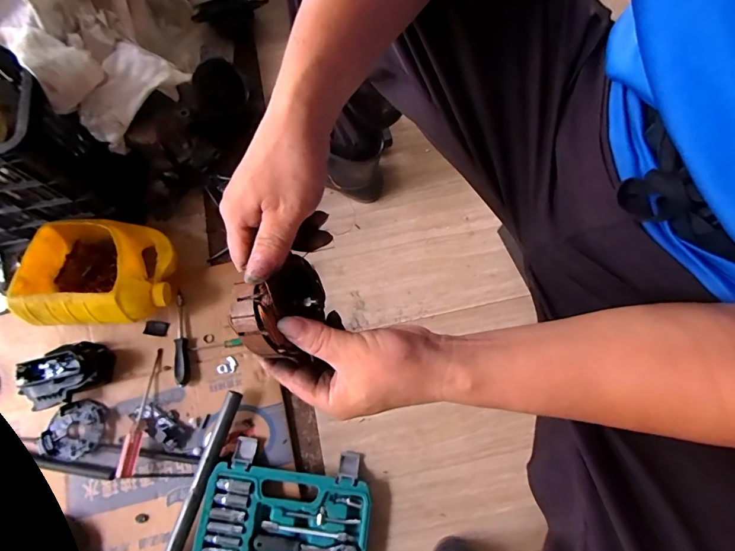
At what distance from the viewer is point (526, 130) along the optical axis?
0.372 metres

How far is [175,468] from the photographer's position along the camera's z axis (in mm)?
637

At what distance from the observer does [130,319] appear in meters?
0.636

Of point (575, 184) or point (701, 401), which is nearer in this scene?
point (701, 401)

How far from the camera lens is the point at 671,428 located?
25.5 cm

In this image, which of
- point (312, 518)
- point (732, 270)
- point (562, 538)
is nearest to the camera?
point (732, 270)

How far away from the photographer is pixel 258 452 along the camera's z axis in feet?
2.066

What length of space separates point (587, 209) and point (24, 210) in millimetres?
798

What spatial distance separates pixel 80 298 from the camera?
594 millimetres

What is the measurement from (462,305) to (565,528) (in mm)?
428

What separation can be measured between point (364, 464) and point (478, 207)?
510 mm

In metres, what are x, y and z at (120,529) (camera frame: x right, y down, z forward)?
(-0.394, 0.406, 0.617)

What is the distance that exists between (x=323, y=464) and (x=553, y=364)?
49.4 centimetres

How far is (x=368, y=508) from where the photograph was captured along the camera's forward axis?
1.925 ft

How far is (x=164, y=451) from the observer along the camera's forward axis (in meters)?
0.640

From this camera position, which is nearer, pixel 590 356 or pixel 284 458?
pixel 590 356

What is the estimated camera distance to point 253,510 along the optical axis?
1.951 ft

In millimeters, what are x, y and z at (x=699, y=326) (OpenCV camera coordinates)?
(221, 34, 258)

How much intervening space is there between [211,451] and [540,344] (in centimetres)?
54.7

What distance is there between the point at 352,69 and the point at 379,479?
1.968 ft

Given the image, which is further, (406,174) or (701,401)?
(406,174)

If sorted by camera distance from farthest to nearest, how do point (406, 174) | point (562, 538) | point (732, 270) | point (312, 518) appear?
point (406, 174) > point (312, 518) > point (562, 538) > point (732, 270)

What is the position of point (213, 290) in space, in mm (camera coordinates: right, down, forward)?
(-284, 28, 713)
